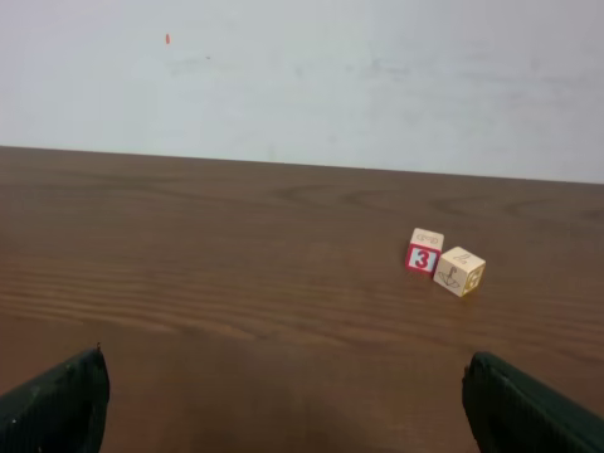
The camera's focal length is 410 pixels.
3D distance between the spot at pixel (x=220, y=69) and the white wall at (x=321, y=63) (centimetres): 14
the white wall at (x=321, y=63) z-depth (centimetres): 55
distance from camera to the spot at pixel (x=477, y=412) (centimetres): 9
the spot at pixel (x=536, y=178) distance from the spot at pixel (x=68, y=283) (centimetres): 62
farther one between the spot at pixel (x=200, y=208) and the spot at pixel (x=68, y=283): spot at pixel (x=200, y=208)
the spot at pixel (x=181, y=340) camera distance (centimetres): 31
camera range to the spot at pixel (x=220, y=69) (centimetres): 55
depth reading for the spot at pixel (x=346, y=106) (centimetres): 57
